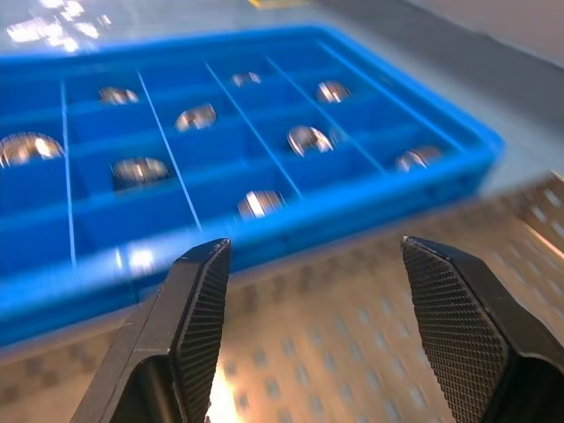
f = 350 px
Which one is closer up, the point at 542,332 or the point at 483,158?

the point at 542,332

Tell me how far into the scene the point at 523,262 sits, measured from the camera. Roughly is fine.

21 cm

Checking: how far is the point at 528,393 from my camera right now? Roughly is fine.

6 cm

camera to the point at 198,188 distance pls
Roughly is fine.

20 cm

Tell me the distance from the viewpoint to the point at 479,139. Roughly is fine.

21 cm

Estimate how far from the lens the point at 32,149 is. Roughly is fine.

22 cm

